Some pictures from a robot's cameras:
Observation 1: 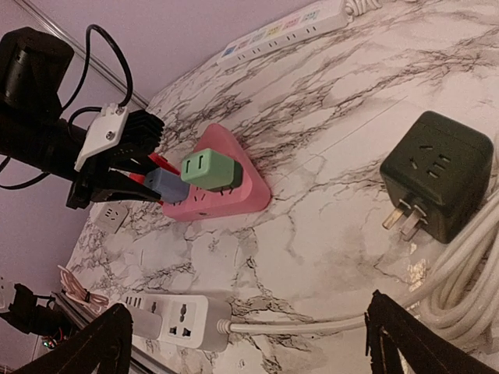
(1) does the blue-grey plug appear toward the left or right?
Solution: left
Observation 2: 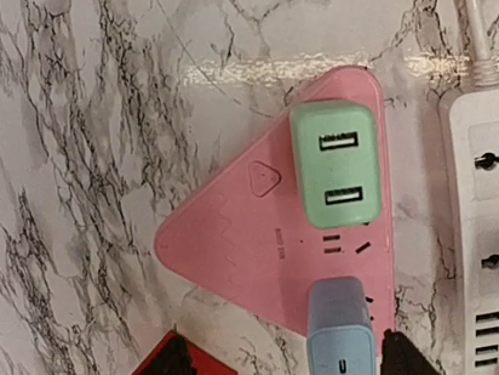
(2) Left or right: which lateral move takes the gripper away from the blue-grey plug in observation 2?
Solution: left
